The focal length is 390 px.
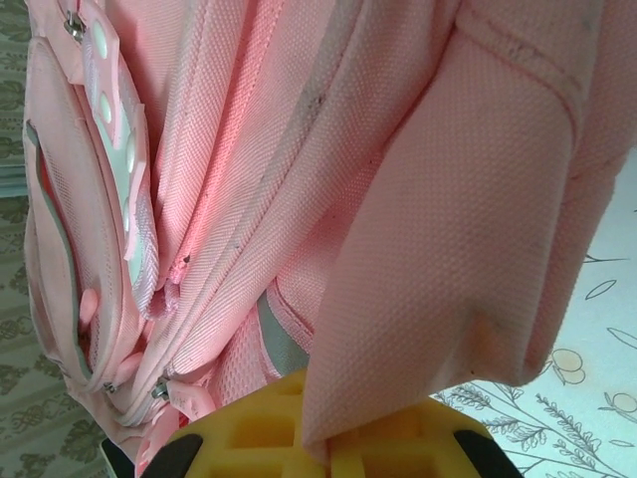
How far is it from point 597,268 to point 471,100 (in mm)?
101

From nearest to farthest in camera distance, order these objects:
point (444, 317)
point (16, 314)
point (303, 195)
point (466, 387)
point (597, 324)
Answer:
point (444, 317) → point (303, 195) → point (597, 324) → point (466, 387) → point (16, 314)

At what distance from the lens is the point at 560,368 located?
14.3cm

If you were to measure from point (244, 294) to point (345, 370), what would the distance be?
52 mm

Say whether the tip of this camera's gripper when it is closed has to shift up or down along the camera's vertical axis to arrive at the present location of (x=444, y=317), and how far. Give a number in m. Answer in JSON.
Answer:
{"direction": "up", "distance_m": 0.023}

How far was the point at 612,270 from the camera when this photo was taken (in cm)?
12.7

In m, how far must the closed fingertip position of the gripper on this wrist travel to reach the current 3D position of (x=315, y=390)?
0.03

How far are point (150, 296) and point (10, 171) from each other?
704 mm

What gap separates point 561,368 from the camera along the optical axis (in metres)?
0.14

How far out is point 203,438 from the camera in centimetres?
6.1

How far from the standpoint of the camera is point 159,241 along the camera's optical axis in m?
0.13

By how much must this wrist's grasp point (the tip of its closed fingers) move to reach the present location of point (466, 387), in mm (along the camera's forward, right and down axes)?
(78, 63, 31)

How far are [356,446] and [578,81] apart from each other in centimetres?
6.7

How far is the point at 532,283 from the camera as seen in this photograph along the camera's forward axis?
0.215ft

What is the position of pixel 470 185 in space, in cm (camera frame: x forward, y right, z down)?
(6.2, 2.4, -0.8)

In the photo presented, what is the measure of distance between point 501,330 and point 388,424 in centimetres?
2.5

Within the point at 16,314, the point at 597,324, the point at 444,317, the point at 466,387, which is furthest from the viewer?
the point at 16,314

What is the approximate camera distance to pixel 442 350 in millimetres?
64

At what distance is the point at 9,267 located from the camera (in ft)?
2.10

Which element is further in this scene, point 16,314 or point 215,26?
point 16,314

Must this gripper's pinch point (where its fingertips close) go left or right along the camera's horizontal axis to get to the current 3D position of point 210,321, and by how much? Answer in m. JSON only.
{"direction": "left", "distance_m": 0.035}

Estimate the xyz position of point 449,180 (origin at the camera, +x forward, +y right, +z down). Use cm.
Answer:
(6.2, 2.1, -0.9)

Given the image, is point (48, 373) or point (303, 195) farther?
point (48, 373)

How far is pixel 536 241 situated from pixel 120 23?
0.16 metres

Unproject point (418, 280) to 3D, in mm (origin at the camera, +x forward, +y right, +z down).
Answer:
(61, 15, 7)

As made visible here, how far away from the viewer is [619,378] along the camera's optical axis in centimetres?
13.1
